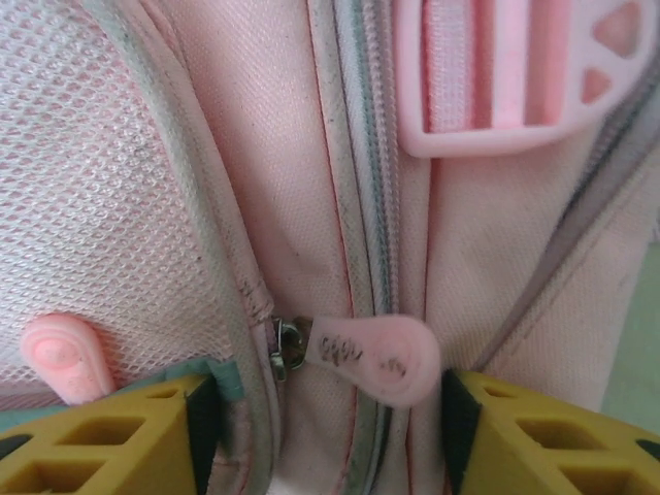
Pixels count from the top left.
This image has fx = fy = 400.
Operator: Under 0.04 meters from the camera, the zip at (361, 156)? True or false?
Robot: false
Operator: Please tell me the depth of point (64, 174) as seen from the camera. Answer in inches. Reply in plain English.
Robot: From the lens, point (64, 174) is about 2.8 inches away.
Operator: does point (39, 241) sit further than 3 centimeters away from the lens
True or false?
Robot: true
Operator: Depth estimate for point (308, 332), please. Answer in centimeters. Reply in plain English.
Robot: Looking through the camera, point (308, 332) is about 8.9 centimeters away.
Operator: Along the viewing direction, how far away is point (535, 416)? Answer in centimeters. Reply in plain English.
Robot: The estimated depth of point (535, 416) from the camera is 7.1 centimeters.
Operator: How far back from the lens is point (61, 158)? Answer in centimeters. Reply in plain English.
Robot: The distance between the lens and point (61, 158) is 7.0 centimeters.
